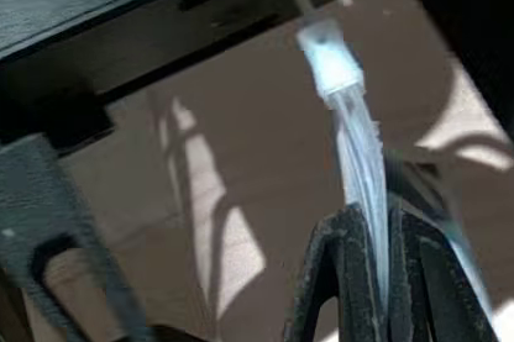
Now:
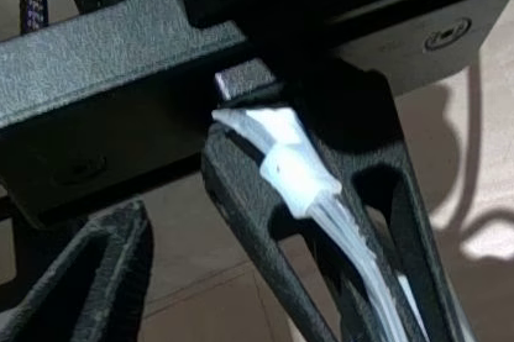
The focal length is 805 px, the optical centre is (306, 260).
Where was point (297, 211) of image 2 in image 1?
moved
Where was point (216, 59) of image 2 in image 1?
moved
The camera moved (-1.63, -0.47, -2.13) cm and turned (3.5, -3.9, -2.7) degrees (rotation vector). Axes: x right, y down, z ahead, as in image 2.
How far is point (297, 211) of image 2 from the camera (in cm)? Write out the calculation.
In image 1: it moved, so can't triangulate
Estimated depth ≈ 15.7 cm
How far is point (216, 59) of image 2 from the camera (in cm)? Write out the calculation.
In image 1: it moved, so can't triangulate
Estimated depth ≈ 16.2 cm
